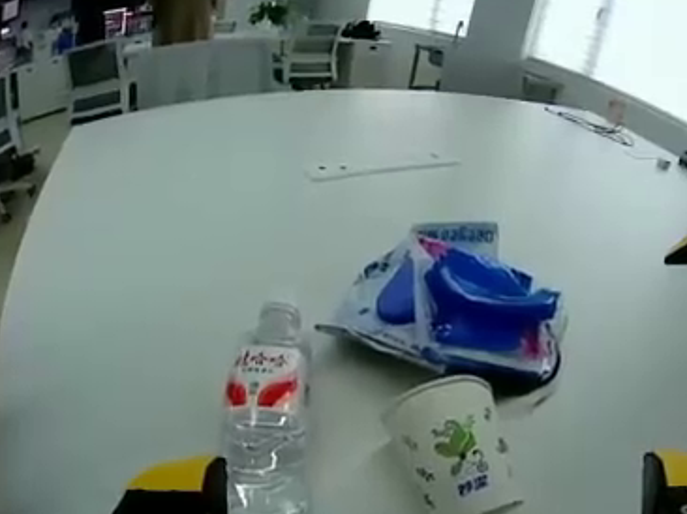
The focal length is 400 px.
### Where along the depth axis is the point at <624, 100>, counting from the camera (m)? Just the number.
1.968

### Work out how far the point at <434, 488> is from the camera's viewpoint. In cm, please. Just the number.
18.1

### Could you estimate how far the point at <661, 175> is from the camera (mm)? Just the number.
966

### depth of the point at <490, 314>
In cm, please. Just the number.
27.8

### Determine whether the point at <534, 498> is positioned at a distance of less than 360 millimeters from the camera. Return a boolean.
True

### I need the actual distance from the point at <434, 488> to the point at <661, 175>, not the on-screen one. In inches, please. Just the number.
51.9

